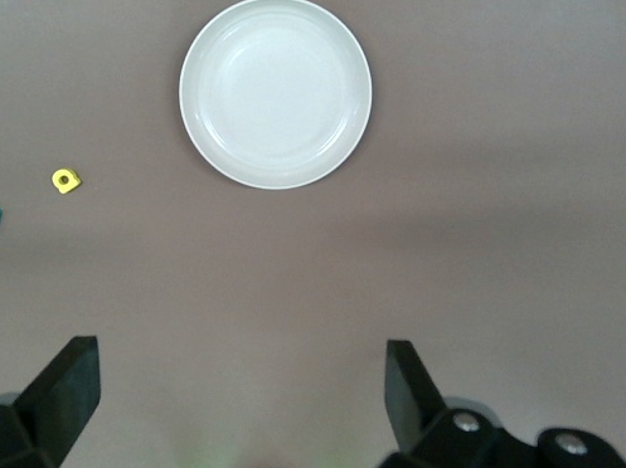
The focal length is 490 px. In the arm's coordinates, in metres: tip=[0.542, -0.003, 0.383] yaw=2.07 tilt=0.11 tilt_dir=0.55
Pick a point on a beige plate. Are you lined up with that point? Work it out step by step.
Beige plate: pixel (276, 92)
Going straight down, the gripper lands at: (263, 149)
Gap right in the picture ≈ 0.015 m
Gap up in the picture ≈ 0.063 m
Picture right, in the arm's axes = (cos(yaw), sin(yaw)) = (cos(2.07), sin(2.07)) = (-0.479, 0.878)
Picture up, in the arm's axes = (-sin(yaw), cos(yaw)) = (-0.878, -0.479)
Move = gap right × picture right + gap up × picture up = 0.015 × (-0.479, 0.878) + 0.063 × (-0.878, -0.479) = (-0.062, -0.017) m
New position = tip + move = (0.542, -0.003) + (-0.062, -0.017) = (0.480, -0.020) m
Distance to move = √((-0.062)² + (-0.017)²) = 0.064 m
Lined up (within 0.02 m)? 0.064 ≥ 0.02, so no
